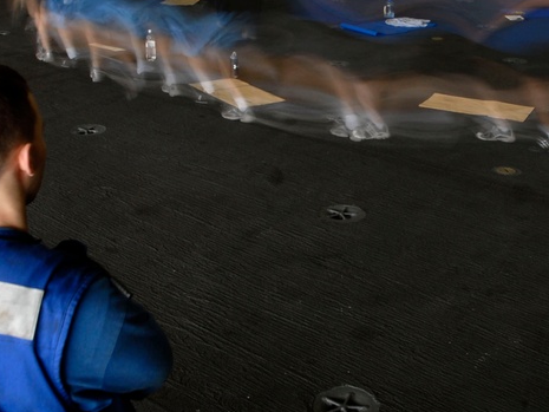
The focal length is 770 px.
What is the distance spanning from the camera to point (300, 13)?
35.6ft

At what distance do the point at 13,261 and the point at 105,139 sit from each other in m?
4.95

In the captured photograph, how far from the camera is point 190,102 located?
722cm

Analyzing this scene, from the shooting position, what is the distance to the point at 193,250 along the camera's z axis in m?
4.61

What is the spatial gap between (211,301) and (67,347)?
8.63ft

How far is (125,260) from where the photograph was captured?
178 inches

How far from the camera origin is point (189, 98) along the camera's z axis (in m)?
7.32

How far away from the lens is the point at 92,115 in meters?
6.86

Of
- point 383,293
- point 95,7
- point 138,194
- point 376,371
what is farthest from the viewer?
point 95,7

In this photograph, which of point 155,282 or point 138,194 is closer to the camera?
point 155,282

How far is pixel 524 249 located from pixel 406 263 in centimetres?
75

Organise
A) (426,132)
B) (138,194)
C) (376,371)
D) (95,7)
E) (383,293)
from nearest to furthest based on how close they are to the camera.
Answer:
(376,371)
(383,293)
(138,194)
(426,132)
(95,7)

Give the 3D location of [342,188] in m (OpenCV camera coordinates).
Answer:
(0.48, -0.12, 5.39)

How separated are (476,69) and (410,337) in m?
5.25

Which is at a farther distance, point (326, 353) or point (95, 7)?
point (95, 7)

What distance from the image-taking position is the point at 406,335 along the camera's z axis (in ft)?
12.2

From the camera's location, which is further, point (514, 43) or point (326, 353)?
point (514, 43)

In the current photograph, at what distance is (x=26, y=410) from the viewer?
1.52 meters

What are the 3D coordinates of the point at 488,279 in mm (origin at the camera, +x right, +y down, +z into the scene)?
(1193, 411, 4207)

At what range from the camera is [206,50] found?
9007 millimetres

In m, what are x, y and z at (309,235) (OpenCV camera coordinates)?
(0.22, 0.18, 4.76)

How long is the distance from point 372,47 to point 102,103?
345cm

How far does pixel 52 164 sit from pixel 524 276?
3.49 m
